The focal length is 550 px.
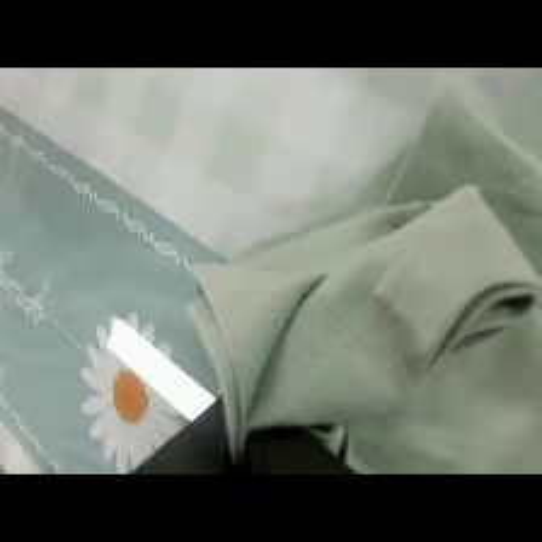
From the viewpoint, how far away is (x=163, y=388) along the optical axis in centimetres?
39.9

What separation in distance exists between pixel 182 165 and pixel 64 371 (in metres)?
0.22

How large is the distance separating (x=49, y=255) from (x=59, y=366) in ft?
0.32

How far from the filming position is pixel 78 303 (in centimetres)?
45.5

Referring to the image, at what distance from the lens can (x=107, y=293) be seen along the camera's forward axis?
1.410ft

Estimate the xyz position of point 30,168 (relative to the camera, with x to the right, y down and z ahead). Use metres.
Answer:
(-0.179, -0.116, 0.485)

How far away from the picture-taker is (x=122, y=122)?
39.6 centimetres

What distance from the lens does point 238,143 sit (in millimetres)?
330

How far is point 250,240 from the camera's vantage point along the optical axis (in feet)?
1.09

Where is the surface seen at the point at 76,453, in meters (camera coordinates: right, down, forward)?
(-0.137, 0.132, 0.478)

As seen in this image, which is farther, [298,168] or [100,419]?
[100,419]

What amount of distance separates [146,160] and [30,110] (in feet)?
0.55

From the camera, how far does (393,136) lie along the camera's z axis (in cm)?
26.8

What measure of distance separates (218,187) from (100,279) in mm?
143

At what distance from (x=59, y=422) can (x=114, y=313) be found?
0.13 m

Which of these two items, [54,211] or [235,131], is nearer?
[235,131]

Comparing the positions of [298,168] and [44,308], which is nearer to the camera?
[298,168]

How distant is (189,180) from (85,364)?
18.8 centimetres

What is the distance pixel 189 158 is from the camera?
0.35 m

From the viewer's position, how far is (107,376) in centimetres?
43.9

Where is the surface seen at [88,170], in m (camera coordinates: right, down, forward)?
(-0.115, -0.102, 0.433)
